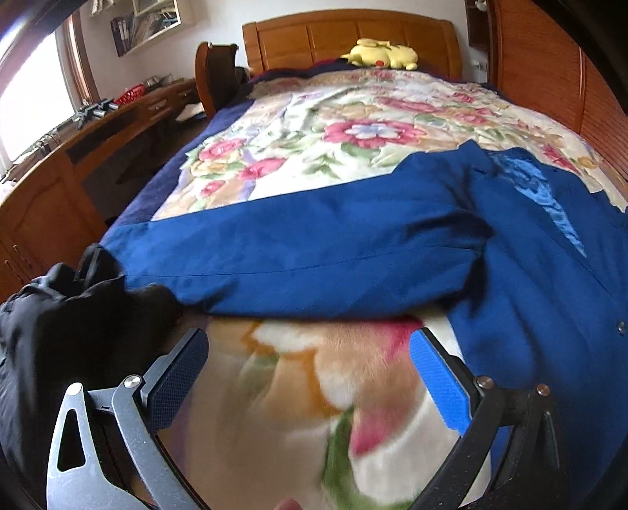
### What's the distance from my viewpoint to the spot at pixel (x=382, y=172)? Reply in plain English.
Measured from the camera, the spot at pixel (x=382, y=172) is 11.7 in away.

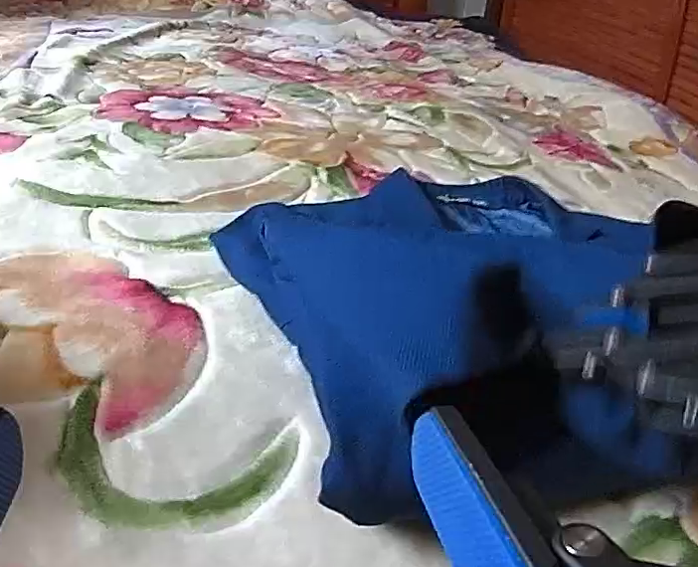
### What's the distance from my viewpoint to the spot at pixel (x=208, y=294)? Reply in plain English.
Measured from the camera, the spot at pixel (x=208, y=294) is 13.7 in away.

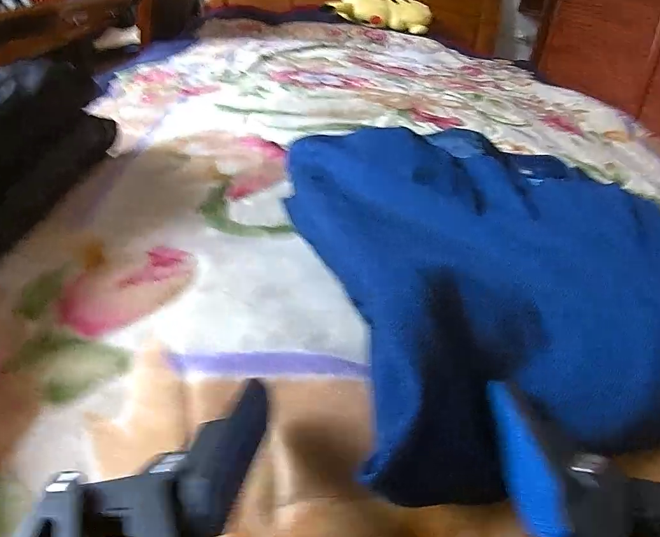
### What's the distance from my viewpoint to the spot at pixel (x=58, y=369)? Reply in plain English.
Measured from the camera, the spot at pixel (x=58, y=369) is 5.6 in away.

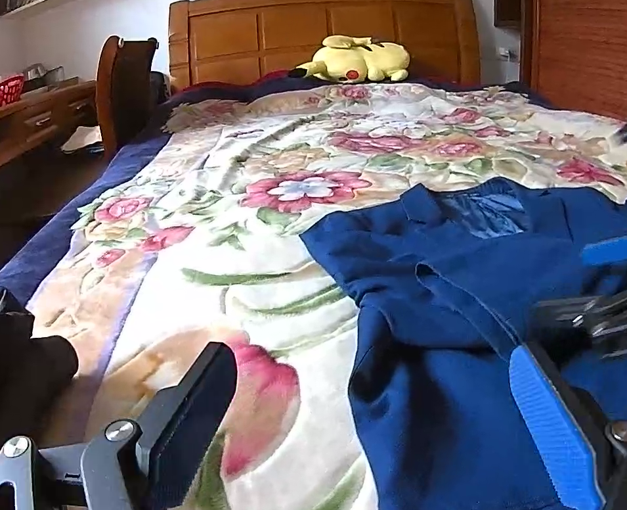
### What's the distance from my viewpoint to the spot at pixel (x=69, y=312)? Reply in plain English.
Measured from the camera, the spot at pixel (x=69, y=312) is 15.3 in away.

